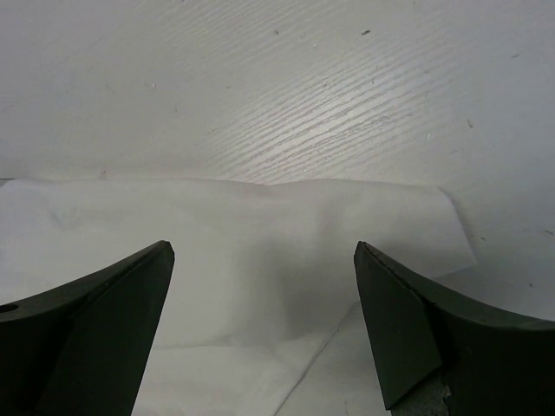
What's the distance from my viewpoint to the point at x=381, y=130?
The camera is 18.6 cm from the point at x=381, y=130.
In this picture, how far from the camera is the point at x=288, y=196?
Estimated at 20.6 cm.
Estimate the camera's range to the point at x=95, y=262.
The point at x=95, y=262 sits about 25.9 cm away.
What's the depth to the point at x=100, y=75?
The point at x=100, y=75 sits about 24.2 cm away.
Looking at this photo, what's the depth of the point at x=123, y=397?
Estimated at 10.4 cm.
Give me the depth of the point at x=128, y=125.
The camera is 23.8 cm from the point at x=128, y=125.
